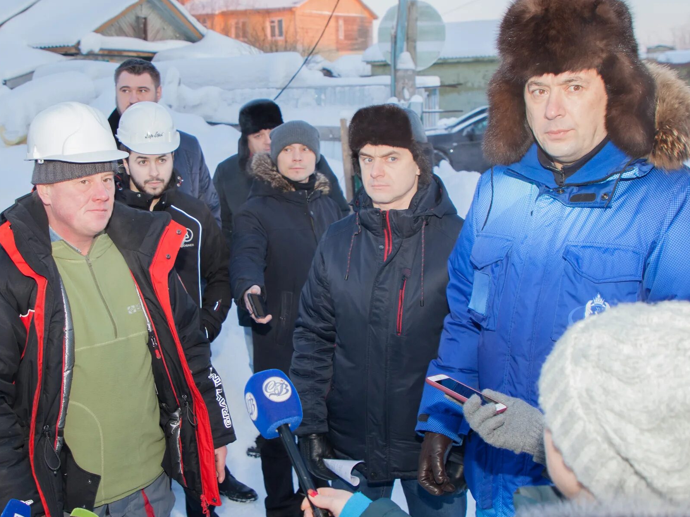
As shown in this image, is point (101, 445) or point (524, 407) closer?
point (524, 407)

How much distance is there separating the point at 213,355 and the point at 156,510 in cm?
374

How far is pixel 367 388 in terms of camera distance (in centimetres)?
288

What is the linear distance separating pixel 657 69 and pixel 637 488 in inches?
68.6

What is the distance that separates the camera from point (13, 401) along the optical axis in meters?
2.32

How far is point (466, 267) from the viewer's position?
2.58 m

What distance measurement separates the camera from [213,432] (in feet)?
9.01

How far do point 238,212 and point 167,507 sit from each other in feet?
6.39

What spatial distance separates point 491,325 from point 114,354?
51.2 inches

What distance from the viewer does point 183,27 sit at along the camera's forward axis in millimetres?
25162

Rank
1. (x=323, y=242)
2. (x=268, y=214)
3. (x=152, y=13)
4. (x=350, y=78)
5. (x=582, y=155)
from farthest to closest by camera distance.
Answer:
1. (x=152, y=13)
2. (x=350, y=78)
3. (x=268, y=214)
4. (x=323, y=242)
5. (x=582, y=155)

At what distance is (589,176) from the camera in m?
2.29

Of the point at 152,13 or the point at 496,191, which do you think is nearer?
the point at 496,191

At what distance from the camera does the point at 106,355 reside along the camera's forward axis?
8.04 feet

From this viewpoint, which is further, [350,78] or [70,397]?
[350,78]

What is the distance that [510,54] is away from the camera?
8.39ft

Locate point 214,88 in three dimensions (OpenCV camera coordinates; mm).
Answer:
(-3284, -4257, 17599)

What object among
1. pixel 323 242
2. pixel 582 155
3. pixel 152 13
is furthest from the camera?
pixel 152 13

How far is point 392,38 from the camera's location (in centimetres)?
996

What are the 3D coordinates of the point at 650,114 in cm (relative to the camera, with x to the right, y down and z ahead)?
(94, -45, 231)

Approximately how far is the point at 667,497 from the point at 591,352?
242 millimetres

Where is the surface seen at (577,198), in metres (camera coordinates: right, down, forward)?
(0.71, -0.19, 2.28)

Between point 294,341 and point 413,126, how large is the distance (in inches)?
42.8
